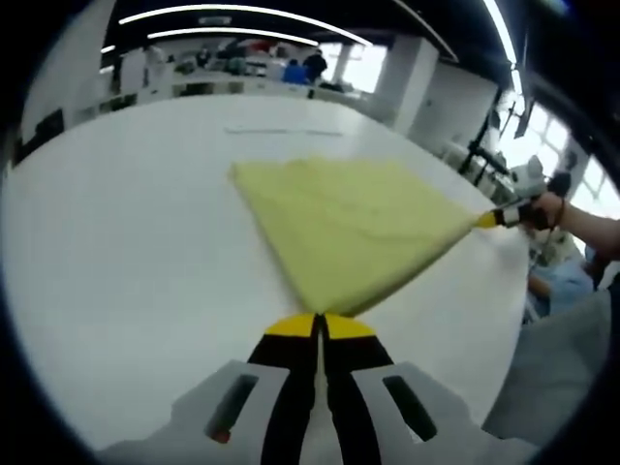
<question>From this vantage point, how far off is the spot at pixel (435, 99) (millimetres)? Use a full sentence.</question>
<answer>From where the picture was taken, the spot at pixel (435, 99) is about 3610 millimeters away.</answer>
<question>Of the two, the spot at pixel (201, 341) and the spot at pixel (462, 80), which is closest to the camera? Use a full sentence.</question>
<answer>For the spot at pixel (201, 341) versus the spot at pixel (462, 80), closer to the camera is the spot at pixel (201, 341).</answer>
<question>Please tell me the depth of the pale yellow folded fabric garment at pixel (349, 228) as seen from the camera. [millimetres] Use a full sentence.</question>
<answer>Measured from the camera, the pale yellow folded fabric garment at pixel (349, 228) is 211 millimeters away.</answer>
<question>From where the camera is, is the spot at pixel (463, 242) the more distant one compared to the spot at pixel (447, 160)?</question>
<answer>Nope.</answer>
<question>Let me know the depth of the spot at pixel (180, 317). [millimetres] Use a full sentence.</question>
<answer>The distance between the lens and the spot at pixel (180, 317) is 108 millimeters.</answer>
